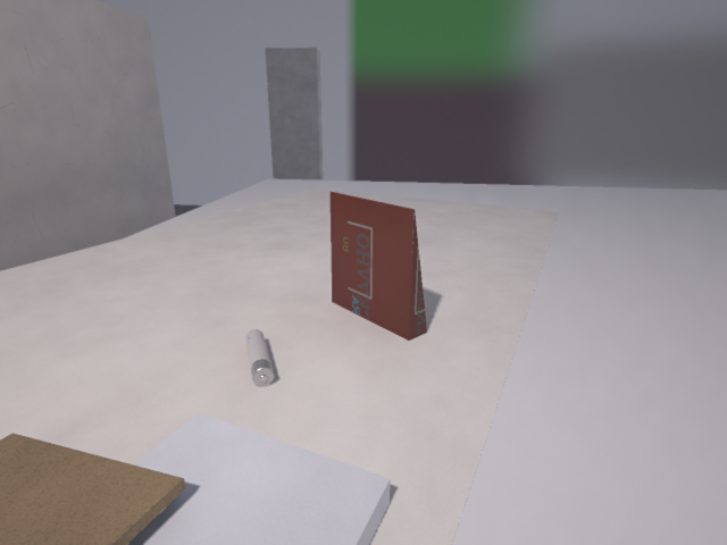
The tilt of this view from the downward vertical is 70 deg.
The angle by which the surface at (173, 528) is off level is 0 deg.
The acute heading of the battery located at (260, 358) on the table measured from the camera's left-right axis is 72 deg.
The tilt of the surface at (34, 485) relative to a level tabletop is 9 deg.
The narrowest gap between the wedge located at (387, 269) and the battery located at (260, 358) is 0.067 metres.
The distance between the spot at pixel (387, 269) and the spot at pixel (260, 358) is 0.090 metres.
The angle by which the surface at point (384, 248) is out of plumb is 0 deg.
